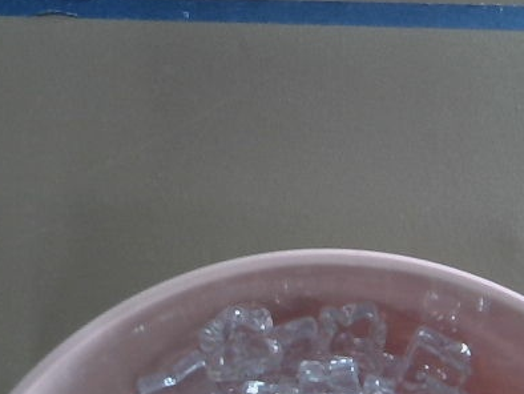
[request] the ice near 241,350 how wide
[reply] 2.2 cm
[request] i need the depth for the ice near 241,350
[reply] 19.8 cm
